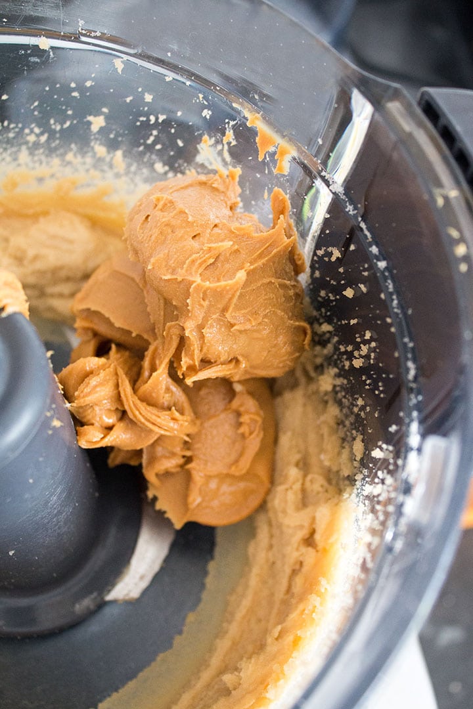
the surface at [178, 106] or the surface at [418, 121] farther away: the surface at [178, 106]
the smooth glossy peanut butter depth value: 25.3 cm
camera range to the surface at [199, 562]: 28.2 cm
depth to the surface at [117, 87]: 27.2 cm
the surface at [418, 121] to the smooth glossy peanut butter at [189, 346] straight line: 8.5 cm
